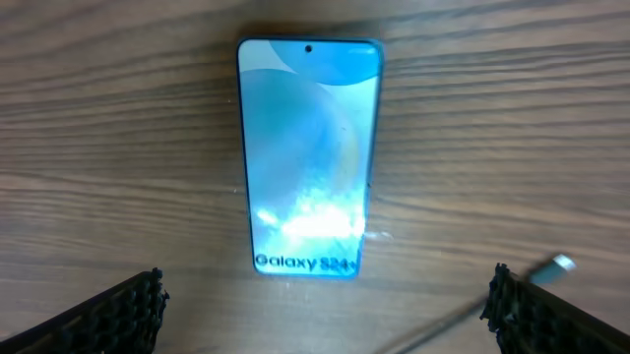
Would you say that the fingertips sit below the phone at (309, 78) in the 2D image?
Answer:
Yes
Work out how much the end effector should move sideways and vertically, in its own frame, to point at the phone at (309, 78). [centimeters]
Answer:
0.3 centimeters to the left / 4.6 centimeters up
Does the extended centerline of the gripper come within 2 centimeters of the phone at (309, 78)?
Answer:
No
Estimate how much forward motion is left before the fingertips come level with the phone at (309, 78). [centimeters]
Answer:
10.0 centimeters
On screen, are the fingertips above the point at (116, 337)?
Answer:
Yes
